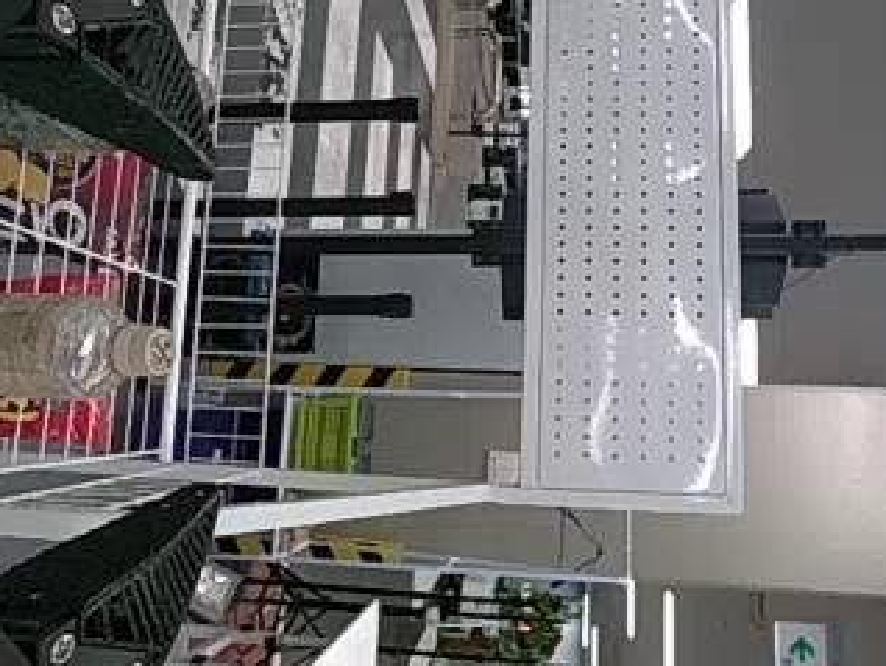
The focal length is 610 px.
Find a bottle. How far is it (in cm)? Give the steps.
Pixel: (48, 346)
Endpoints: (64, 296), (64, 397)
Span in pixels = 397 − 296 = 101 px
Actual span ≈ 5.8 cm
Depth = focal length × actual span ÷ span in pixels = 610 × 5.8 ÷ 101 = 35.0 cm
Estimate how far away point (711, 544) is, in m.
2.04
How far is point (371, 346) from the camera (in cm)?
232.5
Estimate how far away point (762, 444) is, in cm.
205.9
